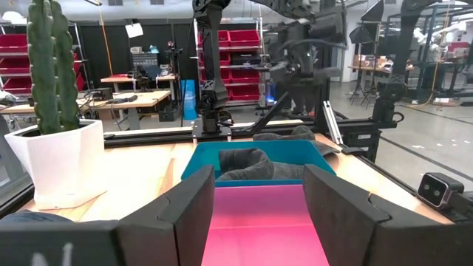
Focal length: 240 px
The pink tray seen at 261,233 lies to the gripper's right.
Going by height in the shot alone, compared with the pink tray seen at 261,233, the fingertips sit higher.
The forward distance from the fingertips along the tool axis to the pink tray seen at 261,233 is 189 mm.
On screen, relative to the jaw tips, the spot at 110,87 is higher.
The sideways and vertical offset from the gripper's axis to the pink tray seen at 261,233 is 24 mm right and 203 mm down.
